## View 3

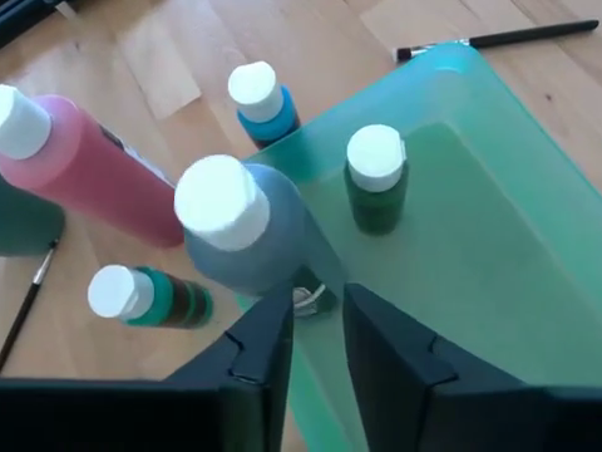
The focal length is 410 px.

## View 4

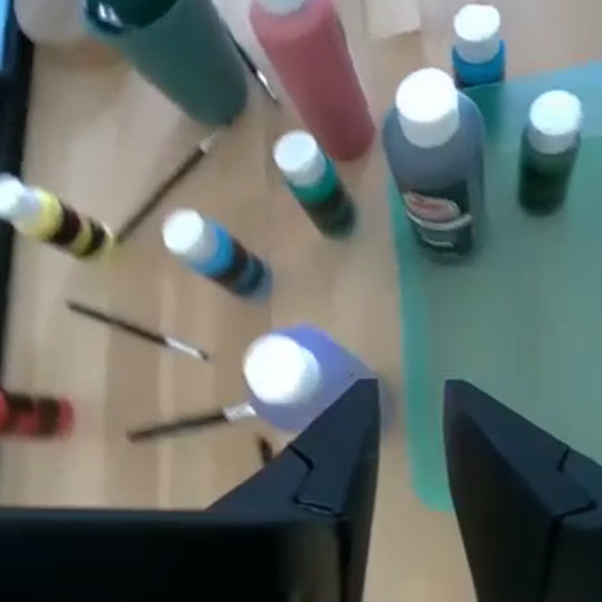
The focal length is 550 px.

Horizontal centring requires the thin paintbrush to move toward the right.
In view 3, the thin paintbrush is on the right.
